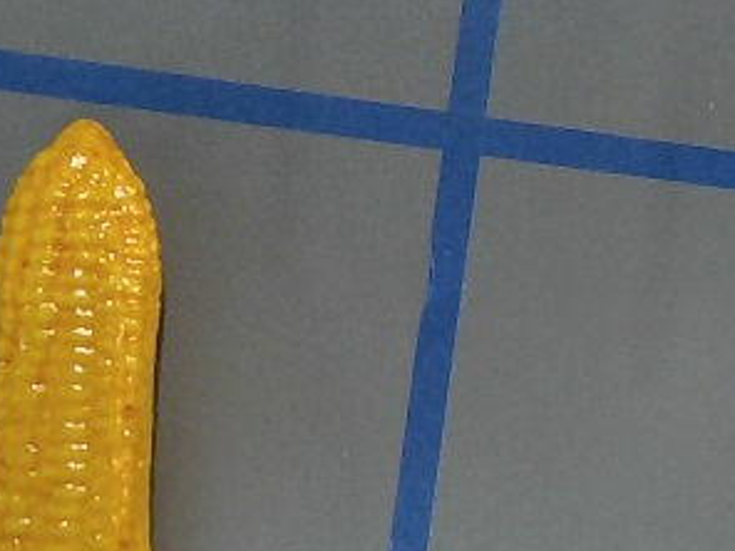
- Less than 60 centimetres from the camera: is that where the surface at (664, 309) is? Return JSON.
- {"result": true}
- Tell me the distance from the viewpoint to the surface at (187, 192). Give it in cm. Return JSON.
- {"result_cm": 29.4}
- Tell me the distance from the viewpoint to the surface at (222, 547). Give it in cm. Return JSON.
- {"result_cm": 29.6}
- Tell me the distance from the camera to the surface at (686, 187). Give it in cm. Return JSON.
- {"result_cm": 29.7}
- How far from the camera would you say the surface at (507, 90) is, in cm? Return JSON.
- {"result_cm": 29.5}
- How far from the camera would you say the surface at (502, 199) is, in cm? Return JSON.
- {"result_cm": 29.6}
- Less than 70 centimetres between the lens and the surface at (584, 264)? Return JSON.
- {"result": true}
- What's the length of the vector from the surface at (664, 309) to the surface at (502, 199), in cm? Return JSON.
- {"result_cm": 5.2}
